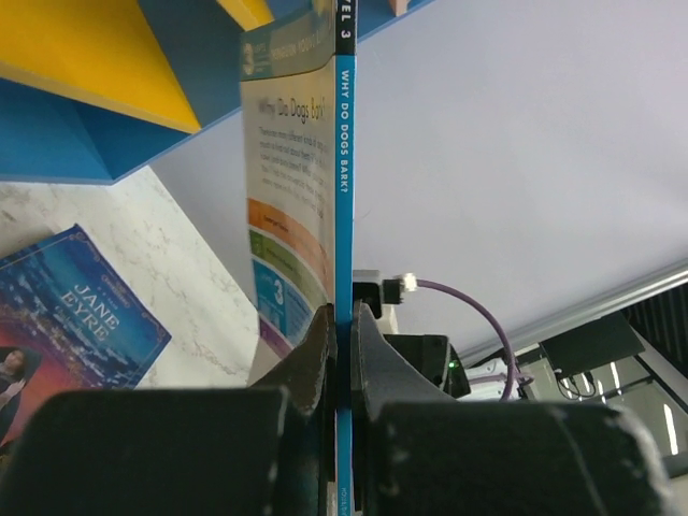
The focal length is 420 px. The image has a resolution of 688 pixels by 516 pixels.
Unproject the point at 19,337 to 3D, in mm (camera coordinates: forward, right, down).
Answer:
(303, -240, 56)

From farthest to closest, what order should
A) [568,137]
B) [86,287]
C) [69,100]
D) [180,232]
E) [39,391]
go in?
[568,137] > [180,232] > [69,100] > [86,287] > [39,391]

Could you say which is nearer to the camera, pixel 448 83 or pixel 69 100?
pixel 69 100

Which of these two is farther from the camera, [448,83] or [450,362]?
[448,83]

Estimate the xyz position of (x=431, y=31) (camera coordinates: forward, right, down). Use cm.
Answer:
(62.6, 12.2, -34.2)

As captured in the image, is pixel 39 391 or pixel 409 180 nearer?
pixel 39 391

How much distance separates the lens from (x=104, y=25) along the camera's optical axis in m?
0.39

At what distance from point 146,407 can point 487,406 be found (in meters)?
0.03

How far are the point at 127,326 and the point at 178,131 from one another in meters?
0.23

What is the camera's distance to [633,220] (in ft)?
2.60

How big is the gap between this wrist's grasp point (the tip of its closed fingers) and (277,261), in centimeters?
5.2

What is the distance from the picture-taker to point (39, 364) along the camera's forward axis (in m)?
0.30

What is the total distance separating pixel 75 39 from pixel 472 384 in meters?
0.56

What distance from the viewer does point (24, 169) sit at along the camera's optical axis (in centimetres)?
39.4

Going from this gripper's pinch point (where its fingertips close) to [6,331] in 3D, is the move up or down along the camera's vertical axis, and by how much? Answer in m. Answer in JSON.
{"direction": "down", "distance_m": 0.032}

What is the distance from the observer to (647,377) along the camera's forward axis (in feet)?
13.45

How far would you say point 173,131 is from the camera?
49.2 cm

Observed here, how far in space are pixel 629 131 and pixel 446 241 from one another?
358 mm

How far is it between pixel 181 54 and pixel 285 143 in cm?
41.4

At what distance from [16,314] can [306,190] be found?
28.7 cm

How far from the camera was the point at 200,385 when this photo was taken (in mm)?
514

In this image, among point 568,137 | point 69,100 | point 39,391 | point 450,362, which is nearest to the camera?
point 39,391

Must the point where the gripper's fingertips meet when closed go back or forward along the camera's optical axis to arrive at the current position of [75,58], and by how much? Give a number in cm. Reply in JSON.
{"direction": "forward", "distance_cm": 16.8}

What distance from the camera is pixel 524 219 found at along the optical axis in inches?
30.67

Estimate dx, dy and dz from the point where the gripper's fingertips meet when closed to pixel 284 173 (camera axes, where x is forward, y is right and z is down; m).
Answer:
(0.016, -0.024, -0.052)

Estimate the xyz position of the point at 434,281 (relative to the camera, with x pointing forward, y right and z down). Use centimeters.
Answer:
(82.9, 16.7, 4.2)

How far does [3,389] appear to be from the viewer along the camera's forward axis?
0.903 ft
